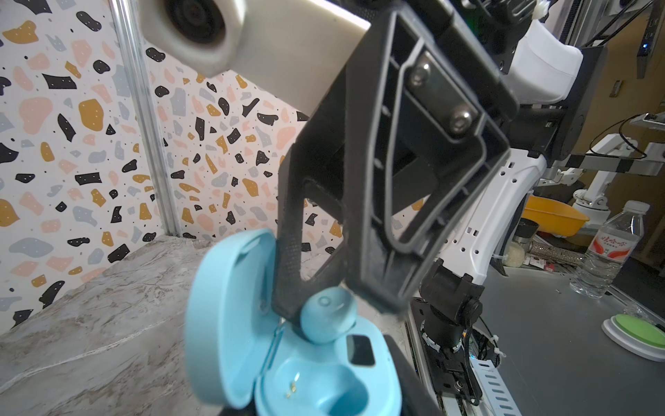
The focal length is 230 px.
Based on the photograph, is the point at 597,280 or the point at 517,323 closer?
the point at 517,323

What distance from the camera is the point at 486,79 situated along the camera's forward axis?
0.289 feet

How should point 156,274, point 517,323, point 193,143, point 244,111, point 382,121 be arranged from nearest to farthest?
point 382,121 → point 517,323 → point 156,274 → point 244,111 → point 193,143

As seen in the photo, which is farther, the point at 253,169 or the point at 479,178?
the point at 253,169

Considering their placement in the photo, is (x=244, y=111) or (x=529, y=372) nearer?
(x=529, y=372)

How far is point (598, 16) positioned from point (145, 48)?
1003 millimetres

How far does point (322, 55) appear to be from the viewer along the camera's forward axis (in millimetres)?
101

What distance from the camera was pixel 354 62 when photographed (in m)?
0.080

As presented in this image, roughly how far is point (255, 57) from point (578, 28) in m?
0.727

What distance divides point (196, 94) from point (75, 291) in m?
0.511

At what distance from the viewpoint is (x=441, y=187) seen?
8.6 centimetres

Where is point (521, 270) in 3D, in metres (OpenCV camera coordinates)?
(0.570, 0.147, 0.683)

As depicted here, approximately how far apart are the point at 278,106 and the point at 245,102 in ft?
0.291

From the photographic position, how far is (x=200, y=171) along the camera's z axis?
708 millimetres

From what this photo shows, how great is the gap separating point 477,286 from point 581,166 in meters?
0.486

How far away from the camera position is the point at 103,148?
21.77 inches

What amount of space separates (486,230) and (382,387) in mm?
371

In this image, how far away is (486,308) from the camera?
535 millimetres

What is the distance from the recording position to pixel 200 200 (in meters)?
0.745

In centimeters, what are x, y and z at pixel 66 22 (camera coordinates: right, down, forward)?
(-52.0, -36.2, 46.1)

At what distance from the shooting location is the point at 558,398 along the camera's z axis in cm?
36.7

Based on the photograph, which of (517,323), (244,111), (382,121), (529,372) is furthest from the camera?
(244,111)

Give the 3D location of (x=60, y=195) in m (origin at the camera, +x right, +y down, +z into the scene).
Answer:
(-0.559, -0.043, 0.481)
